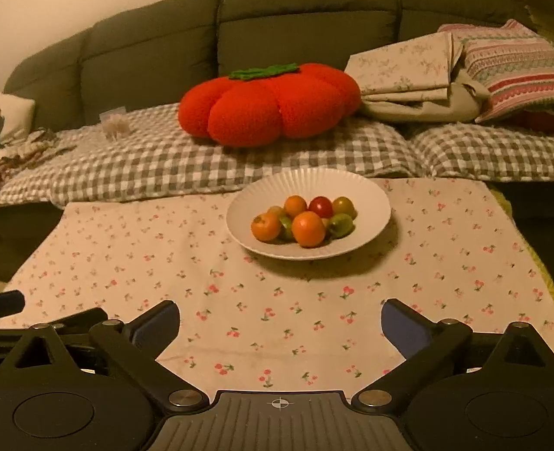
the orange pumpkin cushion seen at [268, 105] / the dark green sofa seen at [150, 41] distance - 76.7 centimeters
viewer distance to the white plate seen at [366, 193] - 43.6 centimeters
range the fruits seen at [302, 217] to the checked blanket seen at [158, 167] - 32.8 centimeters
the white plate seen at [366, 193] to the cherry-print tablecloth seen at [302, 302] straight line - 18.8 centimeters
